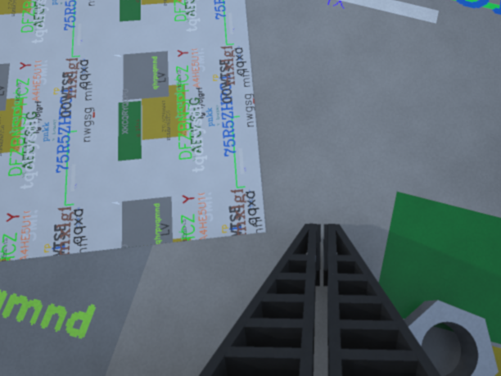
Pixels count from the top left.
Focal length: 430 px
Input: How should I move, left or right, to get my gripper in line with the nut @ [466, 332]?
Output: Right.
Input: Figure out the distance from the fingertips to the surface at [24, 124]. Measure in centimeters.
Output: About 11.4 centimeters.
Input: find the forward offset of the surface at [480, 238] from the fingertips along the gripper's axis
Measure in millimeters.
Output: About 7 millimeters.
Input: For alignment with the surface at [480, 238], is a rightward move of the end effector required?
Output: Yes.
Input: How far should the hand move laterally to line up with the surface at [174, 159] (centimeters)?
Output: 5.3 centimeters to the left.
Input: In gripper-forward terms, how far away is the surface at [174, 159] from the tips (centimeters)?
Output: About 2.2 centimeters.
